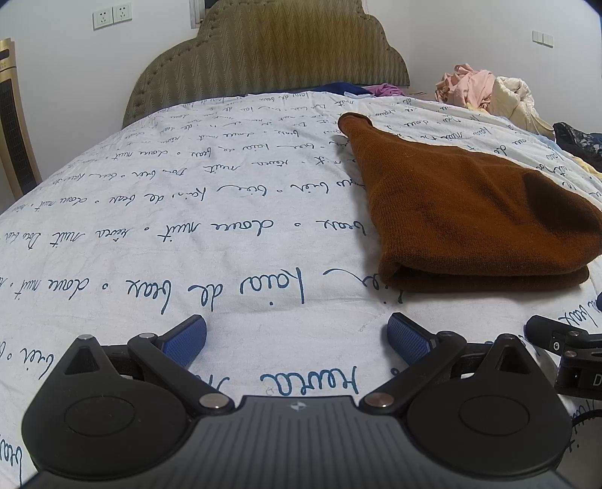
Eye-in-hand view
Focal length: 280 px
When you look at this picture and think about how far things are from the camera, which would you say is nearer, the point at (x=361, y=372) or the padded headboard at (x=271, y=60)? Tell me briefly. Looks like the point at (x=361, y=372).
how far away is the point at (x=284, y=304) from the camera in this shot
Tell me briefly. Roughly 6.2 in from the viewpoint.
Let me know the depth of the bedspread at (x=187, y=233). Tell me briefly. 8.5 in or so.
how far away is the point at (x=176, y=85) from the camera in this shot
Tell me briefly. Estimated at 39.5 in.
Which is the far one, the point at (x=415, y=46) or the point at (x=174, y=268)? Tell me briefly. The point at (x=415, y=46).
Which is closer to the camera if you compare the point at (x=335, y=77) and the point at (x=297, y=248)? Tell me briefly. Should be the point at (x=297, y=248).
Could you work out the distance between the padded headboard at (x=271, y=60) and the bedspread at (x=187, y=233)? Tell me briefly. Looks like 55.2 in.
